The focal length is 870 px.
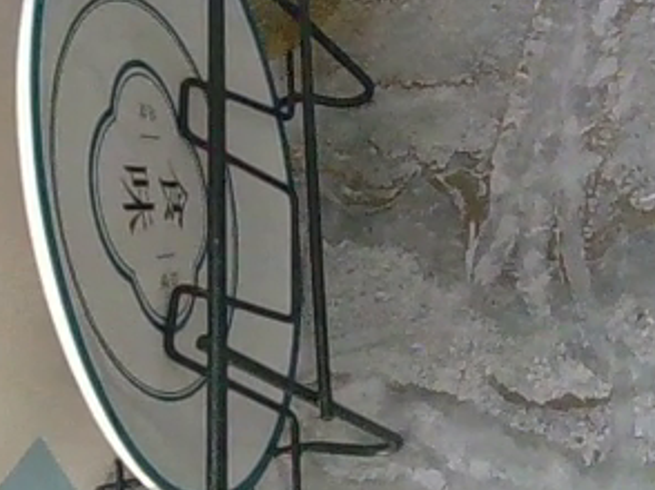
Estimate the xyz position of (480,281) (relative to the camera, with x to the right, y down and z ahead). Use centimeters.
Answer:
(5.1, 1.3, 31.0)

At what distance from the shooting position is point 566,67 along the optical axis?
1.027 feet

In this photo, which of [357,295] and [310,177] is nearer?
[310,177]

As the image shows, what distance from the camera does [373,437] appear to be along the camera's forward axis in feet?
1.05

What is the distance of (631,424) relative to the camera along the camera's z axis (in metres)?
0.26

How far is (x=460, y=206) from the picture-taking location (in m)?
0.33

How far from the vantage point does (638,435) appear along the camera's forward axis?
0.854ft

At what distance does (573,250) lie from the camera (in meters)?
0.29

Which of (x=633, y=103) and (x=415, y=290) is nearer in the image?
(x=633, y=103)

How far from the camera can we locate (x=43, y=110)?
7.78 inches

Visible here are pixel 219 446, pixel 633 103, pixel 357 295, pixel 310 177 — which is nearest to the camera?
pixel 219 446

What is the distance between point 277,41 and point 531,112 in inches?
4.97

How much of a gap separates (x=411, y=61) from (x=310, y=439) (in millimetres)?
157

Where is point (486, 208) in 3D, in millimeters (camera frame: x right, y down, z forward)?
(55, -13, 317)

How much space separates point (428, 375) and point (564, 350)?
5.0 centimetres

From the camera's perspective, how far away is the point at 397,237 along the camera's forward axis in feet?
1.11

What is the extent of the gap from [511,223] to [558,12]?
8.0 cm
